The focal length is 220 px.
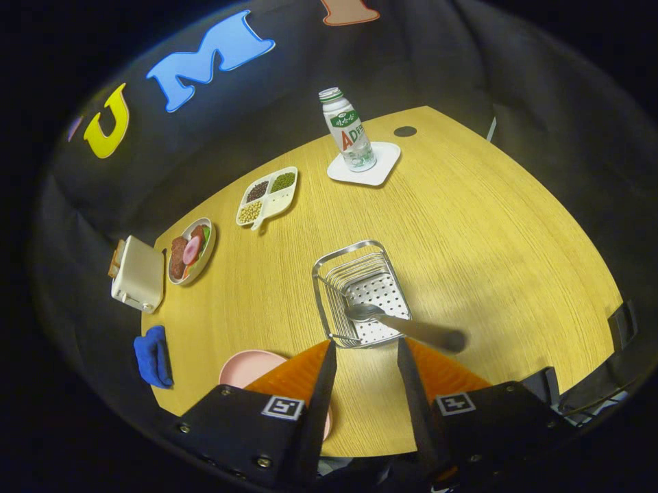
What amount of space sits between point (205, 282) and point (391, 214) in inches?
15.81

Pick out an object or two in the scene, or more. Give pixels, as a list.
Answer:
- wire cutlery holder (361, 291)

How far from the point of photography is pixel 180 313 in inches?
16.35

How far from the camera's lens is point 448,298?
221 millimetres

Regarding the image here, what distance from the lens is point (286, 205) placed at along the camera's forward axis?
42.7cm

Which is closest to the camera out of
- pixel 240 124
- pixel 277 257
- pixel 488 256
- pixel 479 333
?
pixel 479 333

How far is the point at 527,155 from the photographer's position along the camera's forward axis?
0.34 metres

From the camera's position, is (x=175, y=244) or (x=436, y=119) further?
(x=175, y=244)

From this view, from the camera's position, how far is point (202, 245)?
0.48 metres

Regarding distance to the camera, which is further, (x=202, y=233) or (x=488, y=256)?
(x=202, y=233)

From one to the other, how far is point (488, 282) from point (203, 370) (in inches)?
19.15

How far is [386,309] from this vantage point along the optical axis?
23.7cm

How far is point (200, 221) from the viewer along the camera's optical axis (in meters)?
0.54

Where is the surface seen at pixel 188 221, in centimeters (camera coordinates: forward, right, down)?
(64.8, -47.8, -10.0)

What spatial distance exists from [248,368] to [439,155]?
0.53m

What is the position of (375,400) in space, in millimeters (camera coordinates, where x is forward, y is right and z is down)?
(194, 43, 200)

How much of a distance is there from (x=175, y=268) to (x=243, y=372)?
1.207ft

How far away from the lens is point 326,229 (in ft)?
1.21
